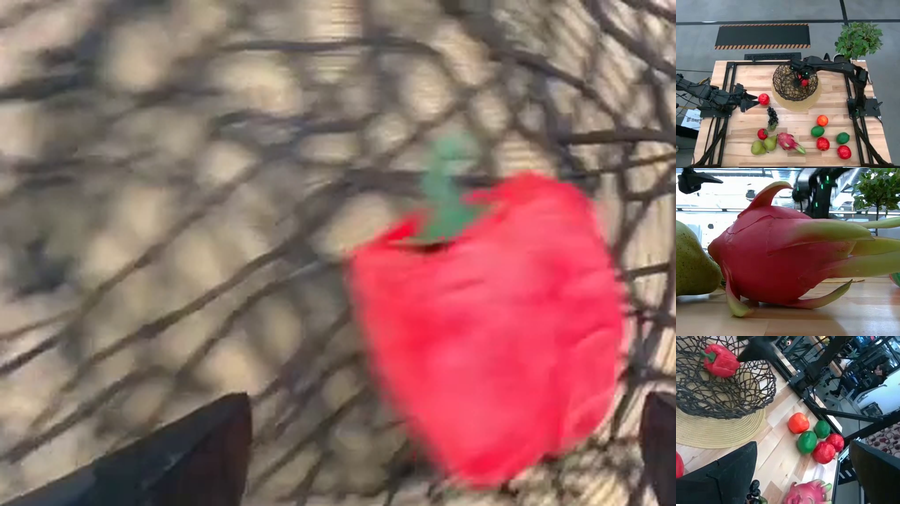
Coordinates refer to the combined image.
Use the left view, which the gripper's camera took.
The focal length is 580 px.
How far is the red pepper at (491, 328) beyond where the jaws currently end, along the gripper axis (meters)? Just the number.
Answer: 0.050
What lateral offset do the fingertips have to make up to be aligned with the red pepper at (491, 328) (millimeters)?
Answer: right 17
